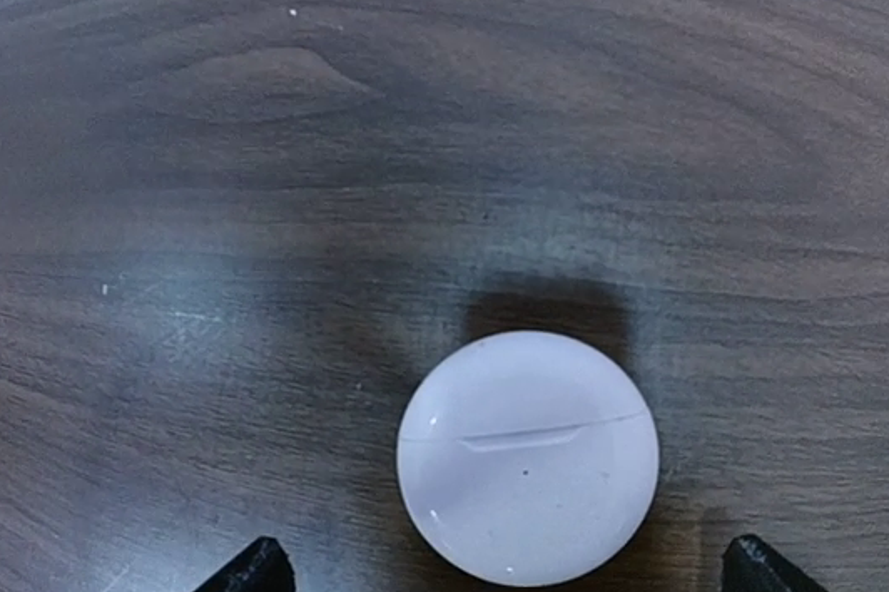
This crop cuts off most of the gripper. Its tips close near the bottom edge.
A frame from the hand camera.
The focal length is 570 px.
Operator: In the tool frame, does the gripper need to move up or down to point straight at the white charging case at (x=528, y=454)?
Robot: up
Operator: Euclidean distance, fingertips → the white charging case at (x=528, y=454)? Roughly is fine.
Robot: 1 inch
